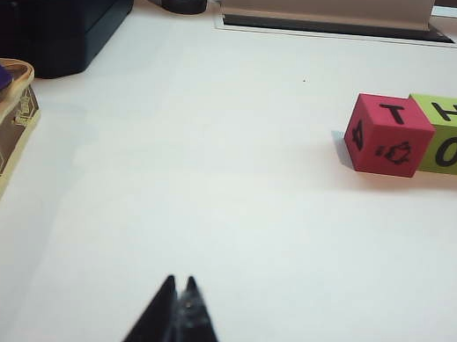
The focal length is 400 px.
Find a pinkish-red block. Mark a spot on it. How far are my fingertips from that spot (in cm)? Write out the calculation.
Where the fingertips would meet: at (179, 292), depth ≈ 9.5 cm
Pinkish-red block: at (388, 135), depth ≈ 32.5 cm
Forward = object depth - fingertip depth = 32.5 - 9.5 = 23.0 cm
Right of the fingertips ≈ 14.7 cm
Down from the fingertips ≈ -3.5 cm
Straight-line distance = √(forward² + right² + down²) = √(23.0² + 14.7² + (-3.5)²) = 27.5 cm
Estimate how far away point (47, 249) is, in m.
0.251
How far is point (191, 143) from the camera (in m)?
0.356
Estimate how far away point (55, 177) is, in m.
0.305
